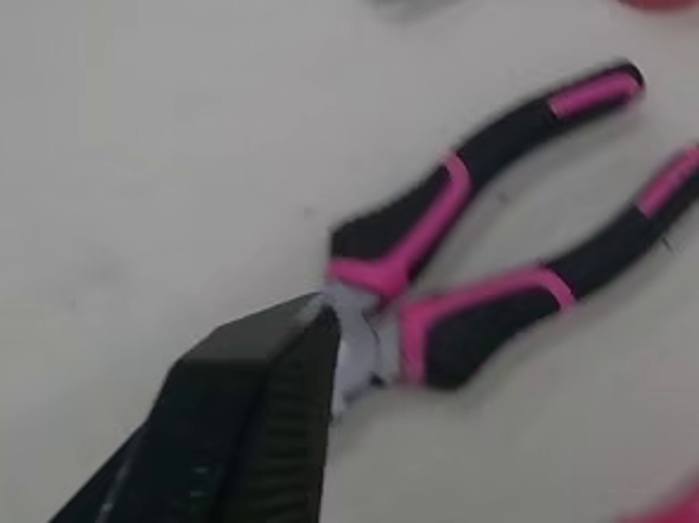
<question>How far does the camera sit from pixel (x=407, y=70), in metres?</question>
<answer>0.245</answer>
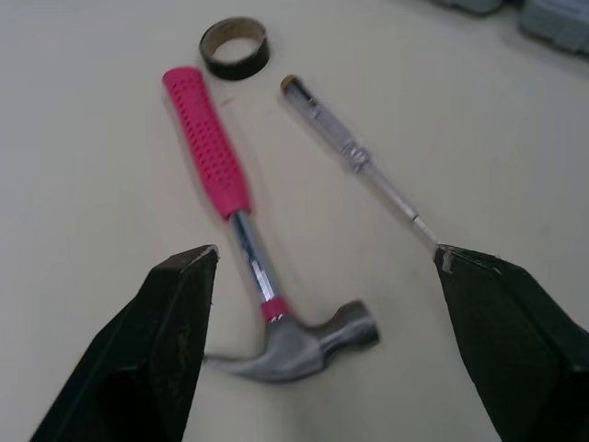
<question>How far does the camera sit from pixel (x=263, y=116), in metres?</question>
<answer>0.209</answer>
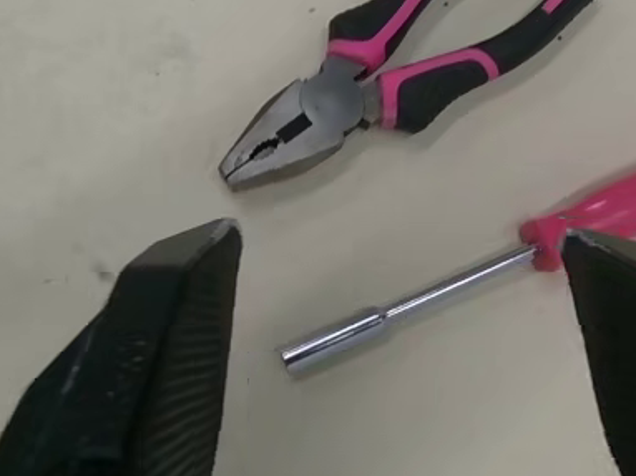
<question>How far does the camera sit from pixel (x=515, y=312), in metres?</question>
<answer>0.213</answer>
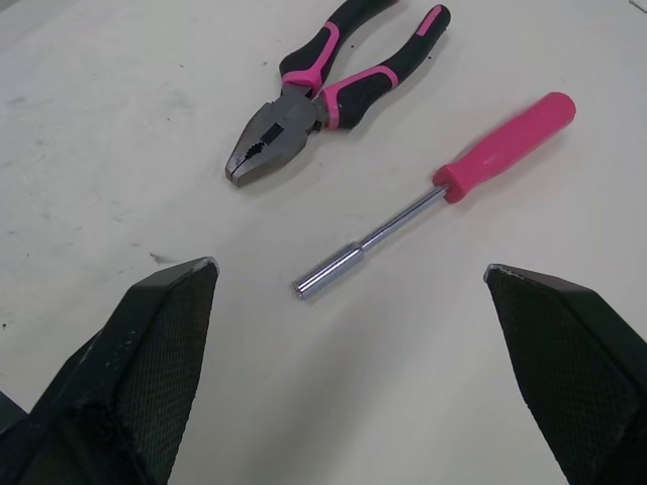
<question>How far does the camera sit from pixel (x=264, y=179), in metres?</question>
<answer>0.188</answer>
